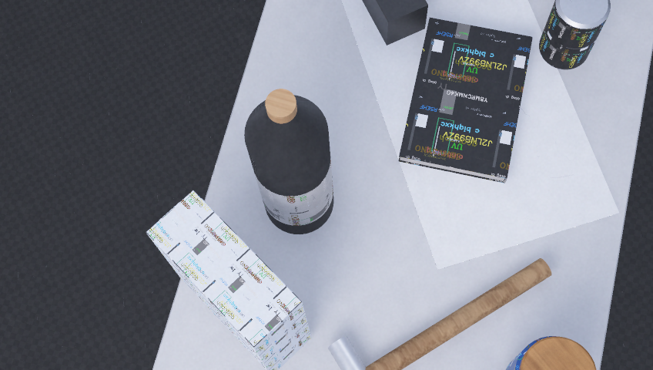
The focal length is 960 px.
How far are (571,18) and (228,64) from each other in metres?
1.247

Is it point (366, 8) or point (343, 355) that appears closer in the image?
point (343, 355)

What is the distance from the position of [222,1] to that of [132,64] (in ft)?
0.876

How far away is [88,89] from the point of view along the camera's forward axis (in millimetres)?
2275

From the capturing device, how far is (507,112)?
1.232 m

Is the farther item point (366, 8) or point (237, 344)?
point (366, 8)

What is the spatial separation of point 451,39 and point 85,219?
1179mm

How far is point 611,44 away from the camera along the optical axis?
128.1 centimetres

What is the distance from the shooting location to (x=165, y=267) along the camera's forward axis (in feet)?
6.992

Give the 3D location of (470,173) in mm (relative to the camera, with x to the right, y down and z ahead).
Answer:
(182, -15, 1221)

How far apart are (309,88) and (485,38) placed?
9.44 inches

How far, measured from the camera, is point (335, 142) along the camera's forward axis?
1.248 meters

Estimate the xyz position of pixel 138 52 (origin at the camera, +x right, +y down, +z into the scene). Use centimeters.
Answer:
(-44.9, -31.5, 230.2)

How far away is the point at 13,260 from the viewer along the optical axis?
2147 mm

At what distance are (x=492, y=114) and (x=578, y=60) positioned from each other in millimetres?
134

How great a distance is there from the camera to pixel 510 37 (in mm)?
1266

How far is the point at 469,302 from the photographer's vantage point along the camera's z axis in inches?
45.67

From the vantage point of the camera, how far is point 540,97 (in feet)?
4.126

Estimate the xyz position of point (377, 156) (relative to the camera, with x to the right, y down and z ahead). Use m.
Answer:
(0.066, -0.037, 1.240)

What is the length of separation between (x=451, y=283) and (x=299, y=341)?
0.675 ft
